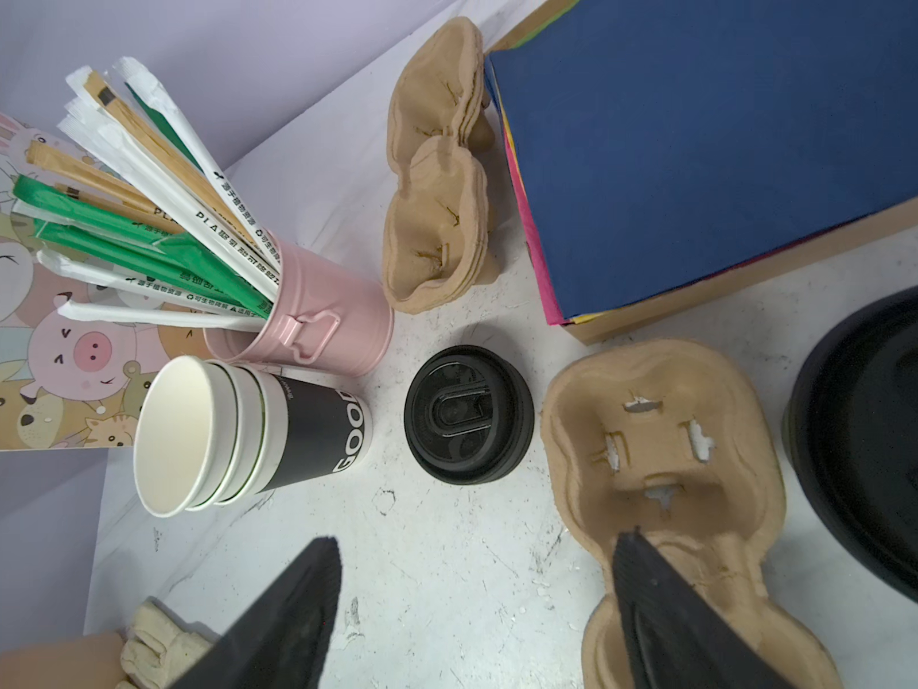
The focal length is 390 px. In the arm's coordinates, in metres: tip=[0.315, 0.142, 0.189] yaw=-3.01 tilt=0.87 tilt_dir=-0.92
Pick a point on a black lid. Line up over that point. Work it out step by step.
Black lid: pixel (905, 436)
Spot straight below the gripper: (614, 493)
Offset right in the image ~ 0.097 m
Offset up in the image ~ 0.027 m
Image right, in the arm's axes = (cos(yaw), sin(yaw)) = (cos(-3.01), sin(-3.01)) = (-0.991, -0.131)
Image up, in the arm's axes = (-sin(yaw), cos(yaw)) = (0.131, -0.991)
Move = offset right * image right + offset up * image up = 0.097 * (-0.991, -0.131) + 0.027 * (0.131, -0.991) = (-0.093, -0.039) m
Goal = tip + move = (0.315, 0.142) + (-0.093, -0.039) = (0.222, 0.103) m
Length of the move = sqrt((-0.093)**2 + (-0.039)**2) = 0.101 m
Already lined up (within 0.02 m)? 0.101 >= 0.02, so no
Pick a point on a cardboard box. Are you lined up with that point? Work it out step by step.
Cardboard box: pixel (894, 221)
Spot straight below the gripper: (614, 493)
Offset right in the image ~ 0.140 m
Offset up in the image ~ 0.121 m
Image right, in the arm's axes = (cos(yaw), sin(yaw)) = (cos(-3.01), sin(-3.01)) = (-0.991, -0.131)
Image up, in the arm's axes = (-sin(yaw), cos(yaw)) = (0.131, -0.991)
Move = offset right * image right + offset up * image up = 0.140 * (-0.991, -0.131) + 0.121 * (0.131, -0.991) = (-0.123, -0.138) m
Goal = tip + move = (0.315, 0.142) + (-0.123, -0.138) = (0.192, 0.004) m
Length of the move = sqrt((-0.123)**2 + (-0.138)**2) = 0.185 m
Lined up (within 0.02 m)? 0.185 >= 0.02, so no
